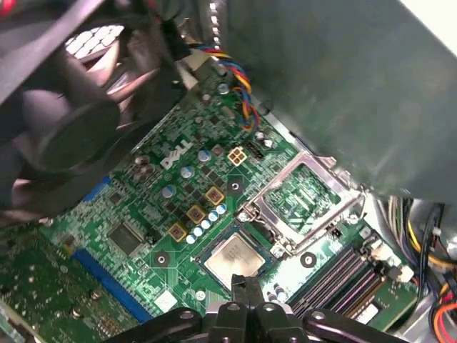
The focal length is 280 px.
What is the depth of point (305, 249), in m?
0.204
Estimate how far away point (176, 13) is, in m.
0.099
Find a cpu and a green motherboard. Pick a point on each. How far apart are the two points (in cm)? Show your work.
Cpu: pixel (234, 256), depth ≈ 19.8 cm
Green motherboard: pixel (160, 260), depth ≈ 20.5 cm
Gap across the image ≈ 5.4 cm
Depth gap = 20.5 - 19.8 = 0.7 cm
Total distance = sqrt(gap across the image^2 + depth gap^2) = sqrt(5.4^2 + 0.7^2) = 5.4 cm
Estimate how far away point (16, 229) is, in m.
0.170
